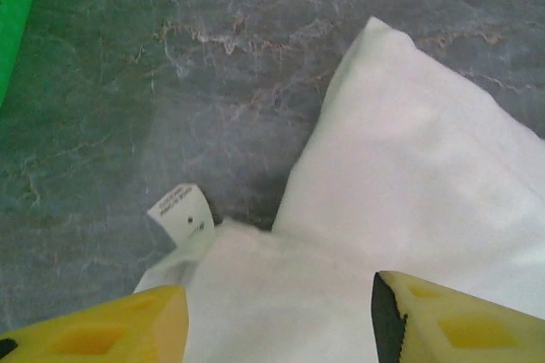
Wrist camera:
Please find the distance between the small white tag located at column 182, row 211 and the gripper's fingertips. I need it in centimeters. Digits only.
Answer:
9.4
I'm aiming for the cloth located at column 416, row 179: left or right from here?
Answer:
right
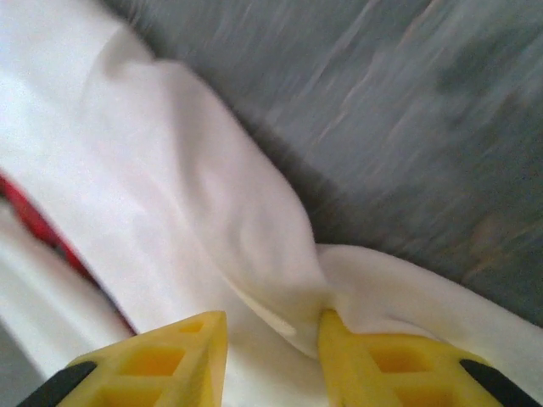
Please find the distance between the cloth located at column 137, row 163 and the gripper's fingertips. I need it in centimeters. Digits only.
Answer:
6.6
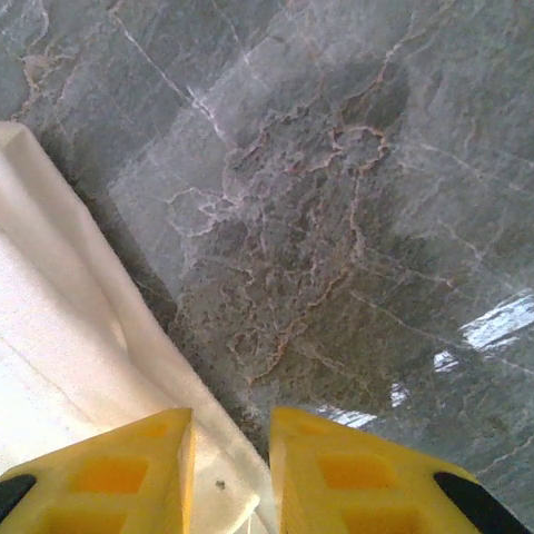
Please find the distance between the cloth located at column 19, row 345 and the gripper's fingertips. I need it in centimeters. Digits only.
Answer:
5.0
